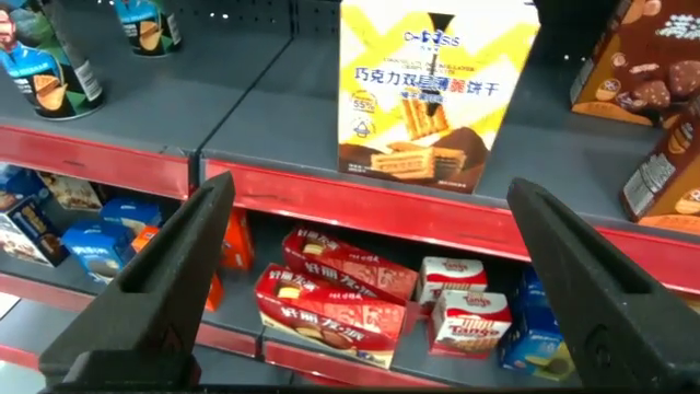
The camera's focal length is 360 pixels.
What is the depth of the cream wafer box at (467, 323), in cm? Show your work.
Physical span ≈ 11.4 cm
Edges: (430, 321), (508, 327)
Span in the image = sqrt((508 - 430)^2 + (327 - 321)^2) = 78 px
Distance = focal length * physical span / span in the image = 360 * 11.4 / 78 = 52.6 cm
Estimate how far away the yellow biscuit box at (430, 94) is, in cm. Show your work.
Physical span ≈ 11.1 cm
Edges: (340, 92), (511, 96)
Span in the image = sqrt((511 - 340)^2 + (96 - 92)^2) = 171 px
Distance = focal length * physical span / span in the image = 360 * 11.1 / 171 = 23.4 cm
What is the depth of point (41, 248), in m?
0.663
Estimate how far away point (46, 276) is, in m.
0.687
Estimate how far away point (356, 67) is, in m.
0.230
